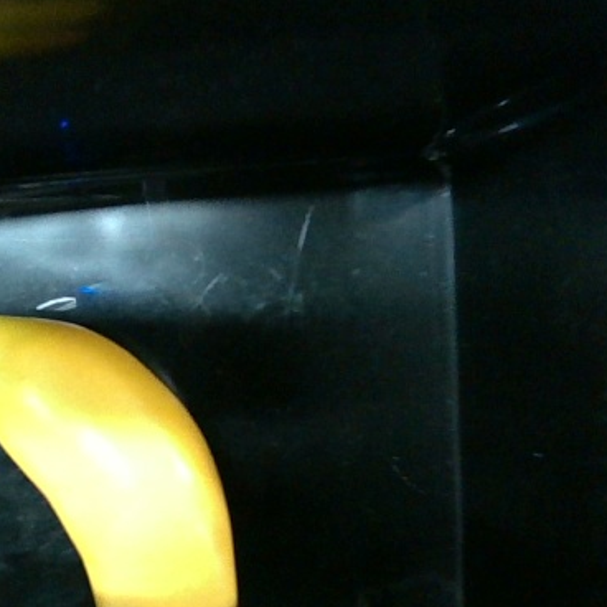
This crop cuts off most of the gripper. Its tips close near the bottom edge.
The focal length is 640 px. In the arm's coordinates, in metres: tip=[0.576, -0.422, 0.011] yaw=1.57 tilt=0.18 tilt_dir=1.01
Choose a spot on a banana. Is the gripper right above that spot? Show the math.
Banana: pixel (103, 490)
Spot straight below the gripper: (172, 605)
Offset right in the picture ≈ -0.015 m
Offset up in the picture ≈ 0.040 m
Picture right, in the arm's axes = (cos(yaw), sin(yaw)) = (cos(1.57), sin(1.57)) = (0.001, 1.000)
Picture up, in the arm's axes = (-sin(yaw), cos(yaw)) = (-1.000, 0.001)
Move = offset right * picture right + offset up * picture up = -0.015 * (0.001, 1.000) + 0.040 * (-1.000, 0.001) = (-0.040, -0.015) m
Goal = tip + move = (0.576, -0.422) + (-0.040, -0.015) = (0.536, -0.437) m
Distance to move = sqrt((-0.040)^2 + (-0.015)^2) = 0.043 m
Lined up (within 0.02 m)? 0.043 >= 0.02, so no
